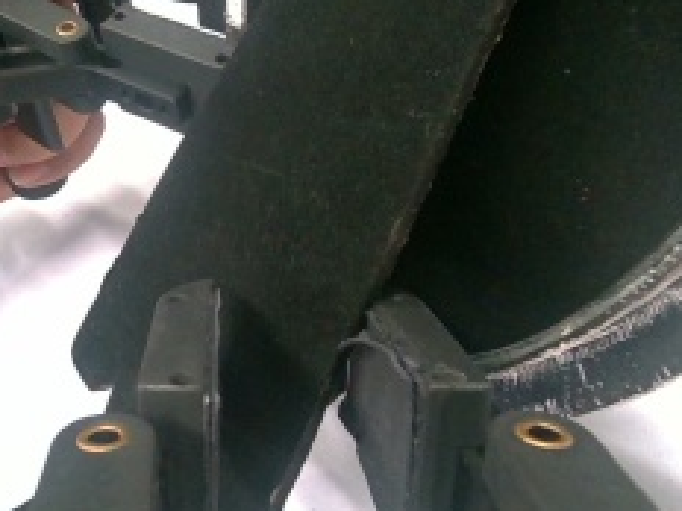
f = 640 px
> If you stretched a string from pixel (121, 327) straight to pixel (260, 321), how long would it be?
47 millimeters
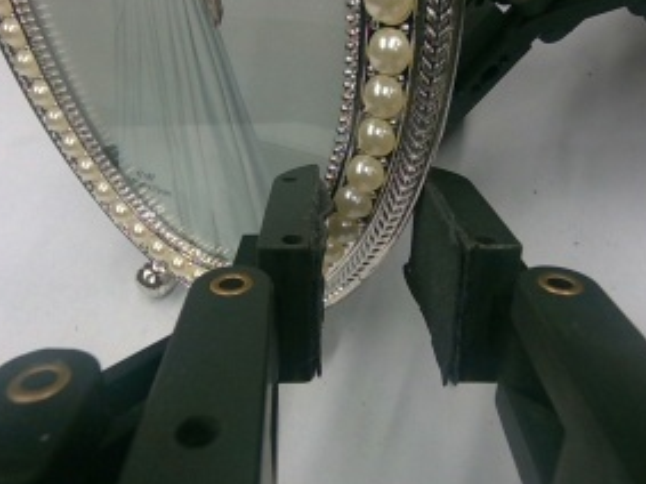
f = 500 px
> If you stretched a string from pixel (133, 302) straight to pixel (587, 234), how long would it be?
150 millimeters
